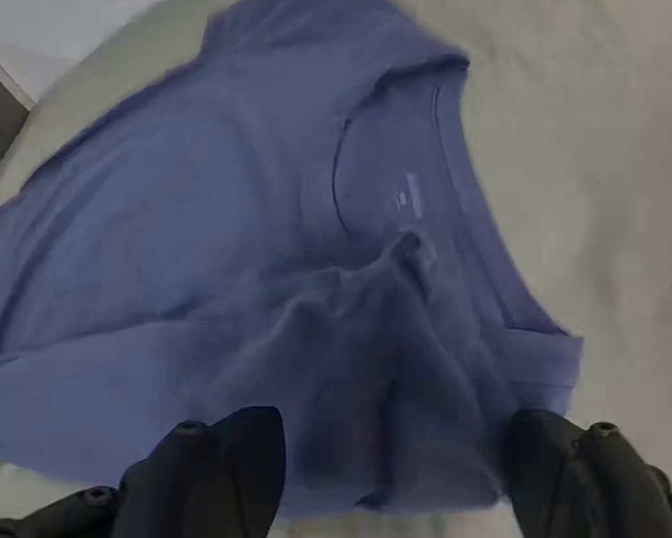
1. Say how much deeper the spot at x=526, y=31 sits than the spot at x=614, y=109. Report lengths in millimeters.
About 51 millimetres.
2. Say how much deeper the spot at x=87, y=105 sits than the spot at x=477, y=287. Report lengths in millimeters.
About 320 millimetres.
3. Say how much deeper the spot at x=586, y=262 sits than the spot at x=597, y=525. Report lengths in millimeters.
About 73 millimetres.
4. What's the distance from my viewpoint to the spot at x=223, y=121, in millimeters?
About 308 millimetres.
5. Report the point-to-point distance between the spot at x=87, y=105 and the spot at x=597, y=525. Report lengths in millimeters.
About 700 millimetres.
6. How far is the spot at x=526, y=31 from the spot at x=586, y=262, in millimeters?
About 187 millimetres.
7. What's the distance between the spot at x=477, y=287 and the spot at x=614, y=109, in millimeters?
About 131 millimetres.
